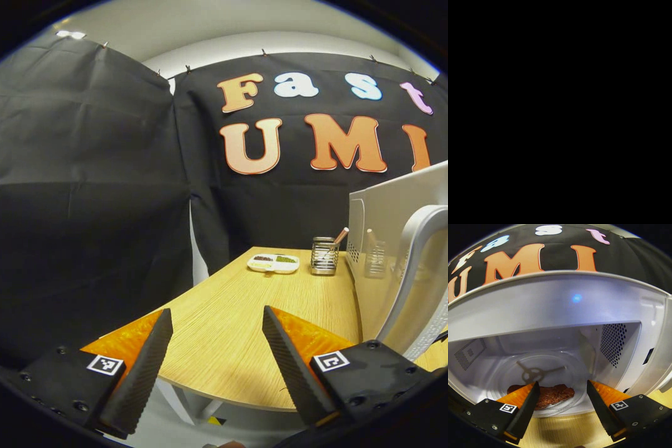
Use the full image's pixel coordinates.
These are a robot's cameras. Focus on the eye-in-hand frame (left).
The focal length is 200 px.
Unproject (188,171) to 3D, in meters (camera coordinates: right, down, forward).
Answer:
(-0.196, -0.337, 1.056)

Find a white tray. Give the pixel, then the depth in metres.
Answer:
(273, 263), 0.631 metres

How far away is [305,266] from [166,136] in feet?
3.16

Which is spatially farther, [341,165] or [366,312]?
[341,165]

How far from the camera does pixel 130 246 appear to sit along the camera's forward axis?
720 mm

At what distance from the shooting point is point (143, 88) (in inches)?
30.81

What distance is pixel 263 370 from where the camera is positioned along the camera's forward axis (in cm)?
18.4

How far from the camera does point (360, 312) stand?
26.4cm

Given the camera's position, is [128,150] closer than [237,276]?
No

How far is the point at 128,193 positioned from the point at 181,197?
339 mm

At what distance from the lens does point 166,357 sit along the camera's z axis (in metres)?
0.21

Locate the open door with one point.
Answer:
(434,249)

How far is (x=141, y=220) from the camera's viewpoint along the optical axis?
0.77m

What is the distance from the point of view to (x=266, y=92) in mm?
814

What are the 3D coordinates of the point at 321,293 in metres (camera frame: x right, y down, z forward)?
(0.237, 0.186, 0.408)

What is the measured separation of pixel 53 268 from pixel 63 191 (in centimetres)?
27.5

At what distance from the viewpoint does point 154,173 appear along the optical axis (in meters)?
0.84

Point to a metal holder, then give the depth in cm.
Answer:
[324,256], 54.2 cm

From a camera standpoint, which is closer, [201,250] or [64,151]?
[64,151]

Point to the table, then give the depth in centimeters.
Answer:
(242,311), 35.5 centimeters

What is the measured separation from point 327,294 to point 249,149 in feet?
2.56
